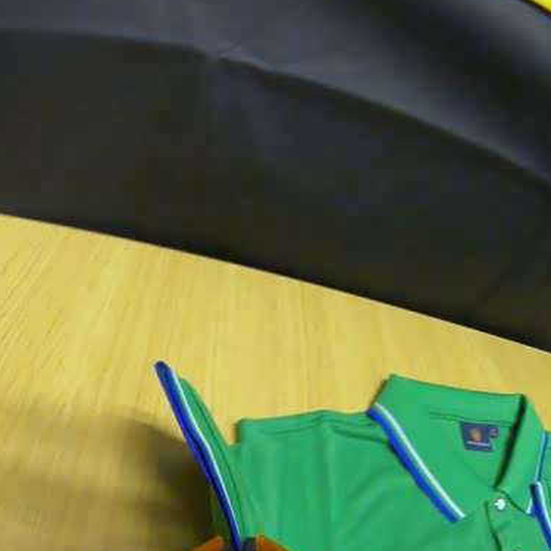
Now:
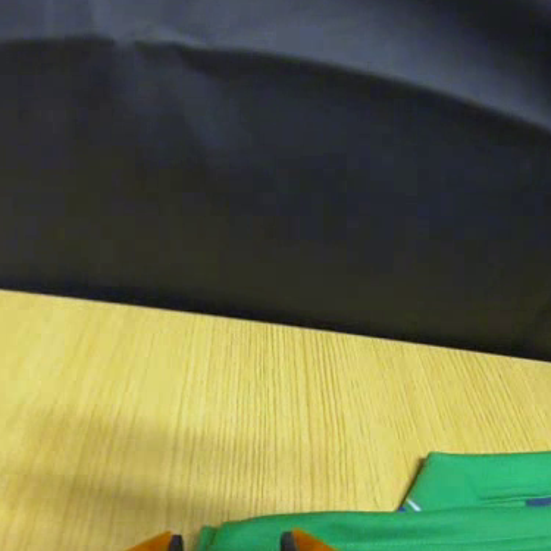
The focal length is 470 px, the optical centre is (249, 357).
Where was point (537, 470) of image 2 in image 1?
[469, 402]
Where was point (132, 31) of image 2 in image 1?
[219, 49]
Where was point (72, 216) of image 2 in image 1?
[142, 178]
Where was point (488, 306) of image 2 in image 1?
[443, 282]
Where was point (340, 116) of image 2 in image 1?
[355, 133]
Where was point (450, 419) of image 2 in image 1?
[407, 360]
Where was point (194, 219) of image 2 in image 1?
[236, 192]
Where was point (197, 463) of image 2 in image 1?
[229, 362]
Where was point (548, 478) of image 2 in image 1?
[478, 409]
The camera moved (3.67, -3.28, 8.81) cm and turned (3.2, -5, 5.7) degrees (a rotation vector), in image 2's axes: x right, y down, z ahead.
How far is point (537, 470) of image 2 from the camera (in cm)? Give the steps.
In image 1: (469, 402)
Lens distortion: too large to triangulate
Depth: about 21.9 cm
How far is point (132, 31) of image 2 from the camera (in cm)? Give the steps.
In image 1: (219, 49)
Lens distortion: too large to triangulate
Depth: about 16.8 cm
